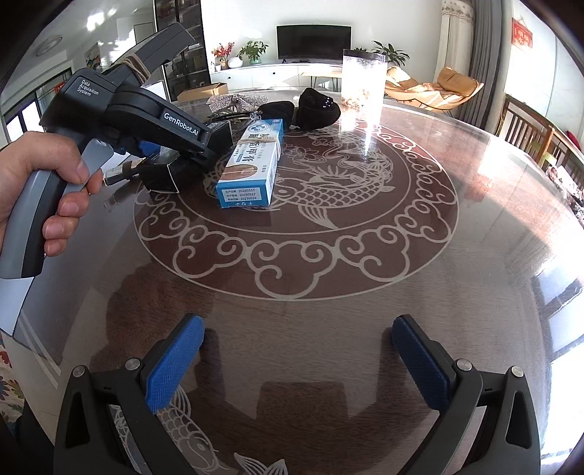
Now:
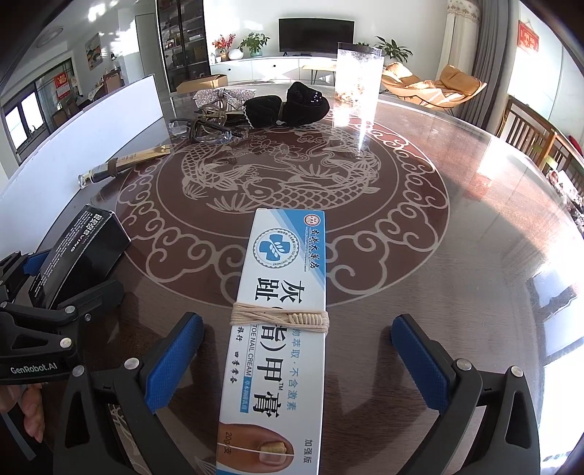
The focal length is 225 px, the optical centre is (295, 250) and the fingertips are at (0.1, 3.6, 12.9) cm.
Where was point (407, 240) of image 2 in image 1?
[424, 232]
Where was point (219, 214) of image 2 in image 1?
[246, 212]
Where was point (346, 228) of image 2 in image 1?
[369, 223]
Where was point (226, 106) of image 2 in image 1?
[241, 111]
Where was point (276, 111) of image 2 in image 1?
[290, 116]
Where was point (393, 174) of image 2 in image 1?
[405, 173]
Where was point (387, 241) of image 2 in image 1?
[407, 234]
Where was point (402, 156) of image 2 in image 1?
[411, 157]
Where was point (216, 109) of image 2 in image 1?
[230, 114]
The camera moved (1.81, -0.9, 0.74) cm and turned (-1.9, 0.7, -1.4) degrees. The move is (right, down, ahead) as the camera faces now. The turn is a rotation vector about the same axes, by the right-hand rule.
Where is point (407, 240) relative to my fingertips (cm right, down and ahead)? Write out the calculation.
In image 1: (424, 232)
Lens distortion: too large to triangulate
Estimated depth: about 14.9 cm
Right of the camera: about 8.1 cm
Down from the camera: about -0.8 cm
Offset = (right, down, depth) - fingertips = (8.1, -0.8, 14.9) - (0.1, 3.6, 12.9) = (8.0, -4.4, 2.0) cm
Between the fingers? no
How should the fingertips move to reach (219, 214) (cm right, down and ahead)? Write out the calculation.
In image 1: (246, 212)
Lens distortion: too large to triangulate
Estimated depth: about 16.4 cm
Right of the camera: about -5.9 cm
Down from the camera: about -2.8 cm
Offset = (right, down, depth) - fingertips = (-5.9, -2.8, 16.4) - (0.1, 3.6, 12.9) = (-6.0, -6.4, 3.5) cm
Between the fingers? no
